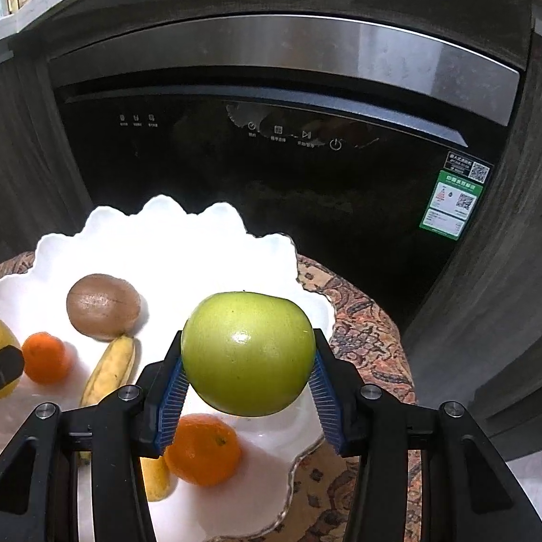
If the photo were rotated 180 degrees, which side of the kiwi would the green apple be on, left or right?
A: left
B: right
A: left
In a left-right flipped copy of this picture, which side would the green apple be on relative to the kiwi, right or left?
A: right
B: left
B: left
